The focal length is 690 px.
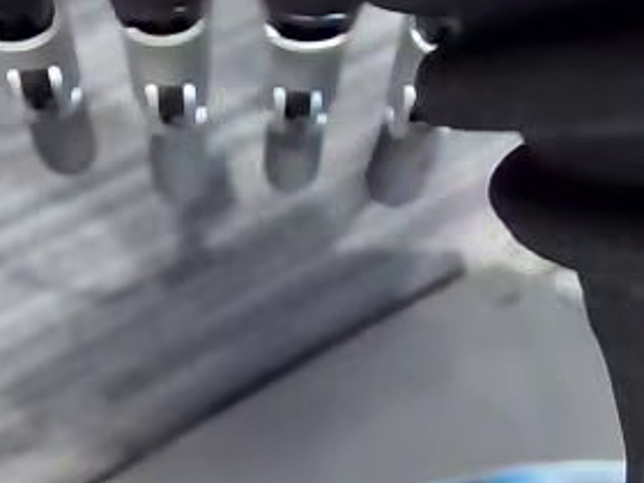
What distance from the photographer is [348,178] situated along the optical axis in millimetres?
615

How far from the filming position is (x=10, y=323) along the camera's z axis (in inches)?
19.05

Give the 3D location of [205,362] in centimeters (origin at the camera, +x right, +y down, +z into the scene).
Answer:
(-9.7, 10.0, 57.4)

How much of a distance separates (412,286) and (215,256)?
6.65 inches

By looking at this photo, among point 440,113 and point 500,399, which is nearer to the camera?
point 440,113

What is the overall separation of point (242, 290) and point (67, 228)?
159 mm

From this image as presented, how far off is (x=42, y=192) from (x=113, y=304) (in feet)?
0.335

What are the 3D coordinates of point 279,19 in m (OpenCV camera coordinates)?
(-0.008, -0.037, 0.128)

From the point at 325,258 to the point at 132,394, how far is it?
206 millimetres

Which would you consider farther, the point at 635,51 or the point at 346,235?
the point at 346,235

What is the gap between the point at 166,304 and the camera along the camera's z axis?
1.802 ft

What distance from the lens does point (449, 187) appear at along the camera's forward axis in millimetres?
678

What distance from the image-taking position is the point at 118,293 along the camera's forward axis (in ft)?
1.722

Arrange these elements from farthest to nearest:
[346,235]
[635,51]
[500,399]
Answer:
[346,235], [500,399], [635,51]

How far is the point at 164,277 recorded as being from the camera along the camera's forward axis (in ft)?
1.782

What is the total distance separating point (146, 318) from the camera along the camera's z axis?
1.780 feet

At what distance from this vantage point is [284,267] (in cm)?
60.4

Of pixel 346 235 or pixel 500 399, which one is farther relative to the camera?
pixel 346 235

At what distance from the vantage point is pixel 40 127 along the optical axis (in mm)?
159

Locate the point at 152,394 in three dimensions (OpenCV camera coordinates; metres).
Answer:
(-0.139, 0.125, 0.556)

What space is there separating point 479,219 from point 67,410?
0.413 metres

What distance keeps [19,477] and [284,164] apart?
0.393 metres

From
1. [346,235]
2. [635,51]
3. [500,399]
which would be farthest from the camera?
[346,235]
